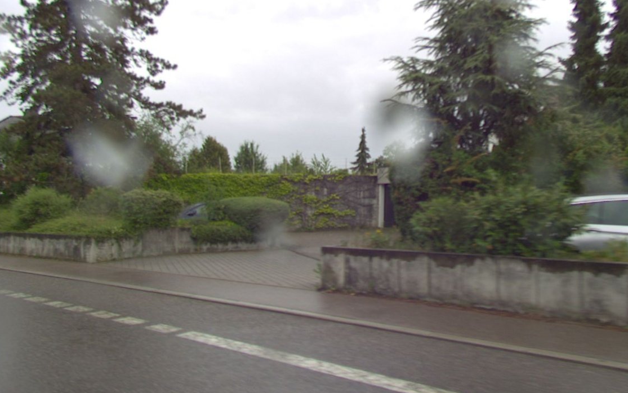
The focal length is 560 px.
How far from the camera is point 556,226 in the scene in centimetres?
682

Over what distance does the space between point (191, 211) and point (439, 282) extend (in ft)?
36.8

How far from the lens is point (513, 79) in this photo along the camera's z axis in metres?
13.9

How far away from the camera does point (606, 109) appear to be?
24285 millimetres

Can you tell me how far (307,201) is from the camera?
26451 millimetres

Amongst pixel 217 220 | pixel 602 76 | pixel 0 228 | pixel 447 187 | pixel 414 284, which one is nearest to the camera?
pixel 414 284

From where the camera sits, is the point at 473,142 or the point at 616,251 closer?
the point at 616,251

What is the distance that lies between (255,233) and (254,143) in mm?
42358

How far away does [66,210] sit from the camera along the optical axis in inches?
668

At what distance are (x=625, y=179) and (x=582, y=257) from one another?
9933mm

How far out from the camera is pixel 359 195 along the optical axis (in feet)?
89.8

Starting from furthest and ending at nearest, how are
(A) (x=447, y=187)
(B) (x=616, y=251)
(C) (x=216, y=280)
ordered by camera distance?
(A) (x=447, y=187) → (C) (x=216, y=280) → (B) (x=616, y=251)

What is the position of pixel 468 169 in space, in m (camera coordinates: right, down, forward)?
(3.86, -0.65, 13.89)

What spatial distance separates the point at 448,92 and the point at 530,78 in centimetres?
303

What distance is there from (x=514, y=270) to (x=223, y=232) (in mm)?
11328

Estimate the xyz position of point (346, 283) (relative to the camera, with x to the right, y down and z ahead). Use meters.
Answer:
(0.49, 1.28, 8.52)

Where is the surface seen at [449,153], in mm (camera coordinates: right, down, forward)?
(3567, -1104, 14651)

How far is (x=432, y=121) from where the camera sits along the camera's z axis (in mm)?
15579

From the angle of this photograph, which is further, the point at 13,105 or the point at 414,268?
the point at 13,105

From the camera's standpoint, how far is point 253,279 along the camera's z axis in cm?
1032

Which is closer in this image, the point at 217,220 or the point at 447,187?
the point at 447,187

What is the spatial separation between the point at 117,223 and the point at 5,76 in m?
9.89

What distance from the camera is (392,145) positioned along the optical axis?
231 feet
